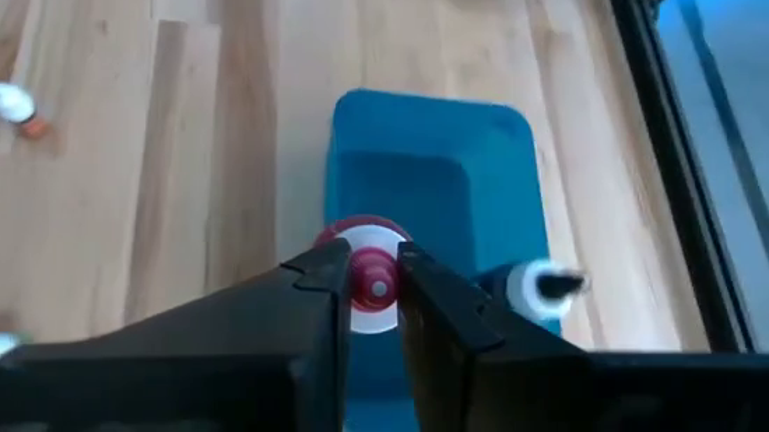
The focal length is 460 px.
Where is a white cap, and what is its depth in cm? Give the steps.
Position in the image: (11, 101)
Endpoints: (13, 84), (13, 122)
Apparent size = 122 - 84 = 38 px
Real size ≈ 2.2 cm
Distance from the camera = focal length · real size / apparent size = 460 · 2.2 / 38 = 26.6 cm
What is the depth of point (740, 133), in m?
1.674
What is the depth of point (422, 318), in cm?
7.9
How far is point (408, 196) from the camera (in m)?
0.322
